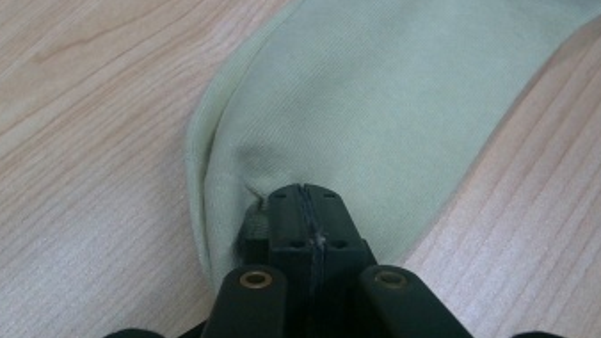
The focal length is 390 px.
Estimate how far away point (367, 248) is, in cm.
8.2
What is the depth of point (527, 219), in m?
0.118
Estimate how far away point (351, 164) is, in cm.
10.3
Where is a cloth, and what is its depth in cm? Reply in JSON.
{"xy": [354, 104], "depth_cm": 11.2}
